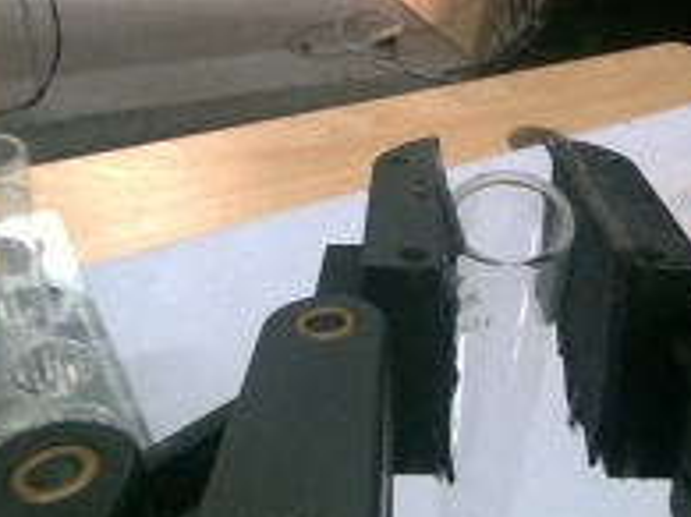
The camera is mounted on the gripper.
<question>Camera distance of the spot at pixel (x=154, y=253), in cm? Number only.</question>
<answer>34.4</answer>
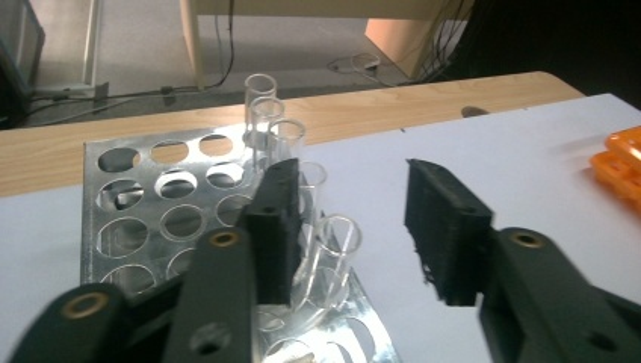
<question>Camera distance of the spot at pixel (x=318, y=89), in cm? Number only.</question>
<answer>164.9</answer>
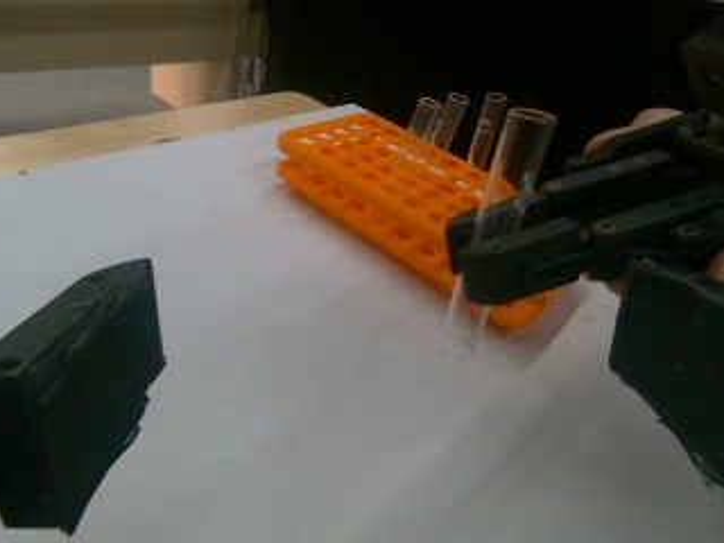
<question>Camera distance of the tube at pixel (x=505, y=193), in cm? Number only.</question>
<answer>16.2</answer>
